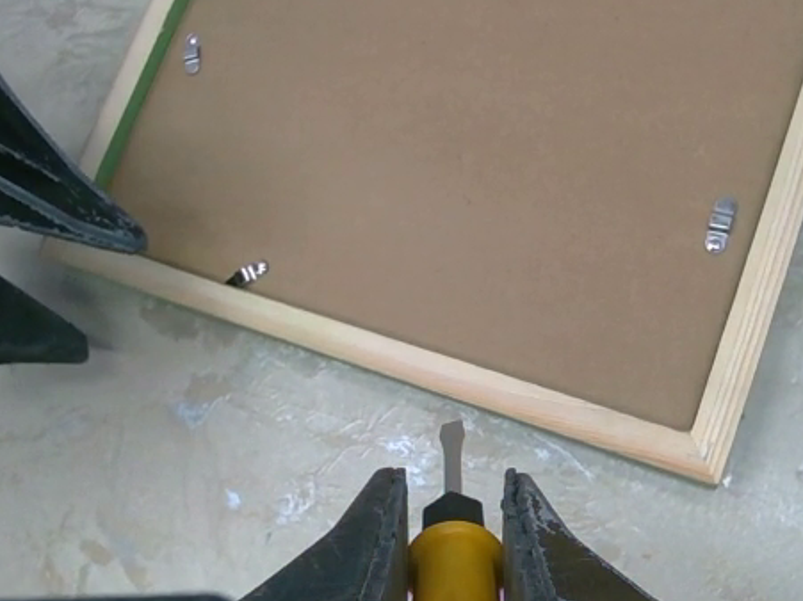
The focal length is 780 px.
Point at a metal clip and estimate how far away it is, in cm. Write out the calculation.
Position in the image: (720, 223)
Edges: (712, 253), (728, 199)
Apparent size = sqrt((728 - 712)^2 + (253 - 199)^2) = 56 px
True size: about 2.4 cm
Distance = focal length * true size / apparent size = 780 * 2.4 / 56 = 33.4 cm
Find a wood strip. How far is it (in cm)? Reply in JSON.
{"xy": [768, 262], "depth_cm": 29.7}
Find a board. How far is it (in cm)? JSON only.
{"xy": [474, 111], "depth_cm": 34.6}
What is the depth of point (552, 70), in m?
0.341
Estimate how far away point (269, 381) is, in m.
0.353
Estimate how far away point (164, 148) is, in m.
0.388
